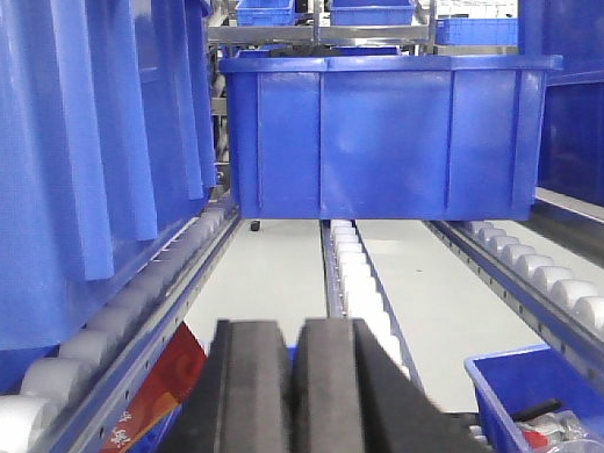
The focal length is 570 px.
| sensor-to-surface at (128, 143) distance | 31.2 cm. |
| point-to-point distance the surface at (201, 156)–the surface at (206, 368) | 55.2 cm. |
| the surface at (201, 156) z-depth | 63.0 cm. |
| more remote of the surface at (206, 368) and the surface at (382, 331) | The surface at (382, 331). |
